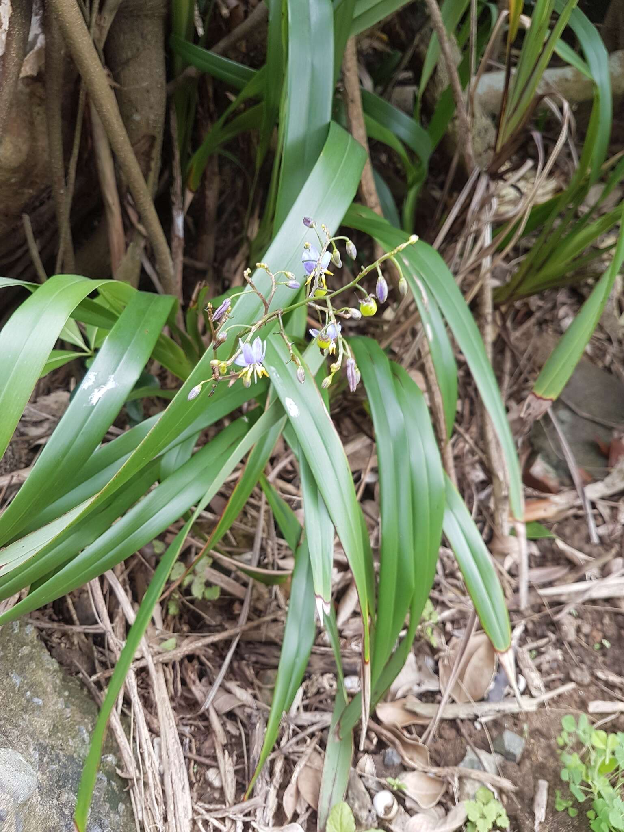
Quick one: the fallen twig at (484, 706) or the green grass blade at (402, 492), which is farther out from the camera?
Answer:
fallen twig
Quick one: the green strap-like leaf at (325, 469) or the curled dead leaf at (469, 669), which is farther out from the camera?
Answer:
curled dead leaf
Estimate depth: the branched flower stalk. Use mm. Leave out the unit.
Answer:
242
